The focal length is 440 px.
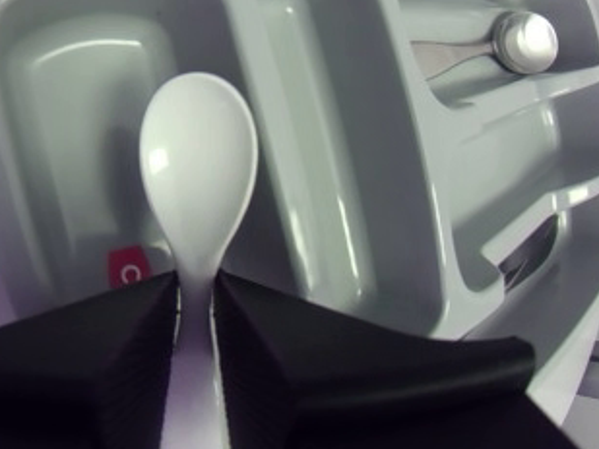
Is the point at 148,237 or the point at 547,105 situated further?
the point at 547,105

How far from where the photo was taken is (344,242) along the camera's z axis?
15.6 cm

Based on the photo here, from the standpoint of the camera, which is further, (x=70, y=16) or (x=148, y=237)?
(x=148, y=237)

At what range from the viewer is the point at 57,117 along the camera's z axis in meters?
0.106

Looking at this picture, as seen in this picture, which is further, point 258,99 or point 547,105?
point 547,105

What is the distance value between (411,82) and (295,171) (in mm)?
51

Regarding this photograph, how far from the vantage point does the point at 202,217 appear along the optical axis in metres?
0.095

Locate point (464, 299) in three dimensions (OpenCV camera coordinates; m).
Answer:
(0.058, 0.027, 0.144)

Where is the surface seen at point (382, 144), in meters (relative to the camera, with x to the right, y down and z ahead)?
(0.027, -0.025, 0.137)

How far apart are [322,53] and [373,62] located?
20 mm

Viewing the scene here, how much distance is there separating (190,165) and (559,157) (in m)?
0.291

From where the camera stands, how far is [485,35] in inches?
9.15

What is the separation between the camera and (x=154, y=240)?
0.124m

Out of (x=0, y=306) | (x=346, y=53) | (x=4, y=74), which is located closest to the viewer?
(x=4, y=74)

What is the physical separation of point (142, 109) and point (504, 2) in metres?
0.233

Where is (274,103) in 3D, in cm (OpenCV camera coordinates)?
(-0.5, -2.8, 9.9)

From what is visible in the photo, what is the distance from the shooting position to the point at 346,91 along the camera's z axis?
0.139m

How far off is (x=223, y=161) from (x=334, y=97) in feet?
0.206

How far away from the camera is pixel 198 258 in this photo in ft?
0.314

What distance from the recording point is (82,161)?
11.0 cm

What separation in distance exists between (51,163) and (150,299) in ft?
0.192

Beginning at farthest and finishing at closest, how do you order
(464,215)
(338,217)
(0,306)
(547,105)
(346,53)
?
(547,105) > (464,215) > (338,217) > (346,53) > (0,306)

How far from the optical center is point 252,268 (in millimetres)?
120
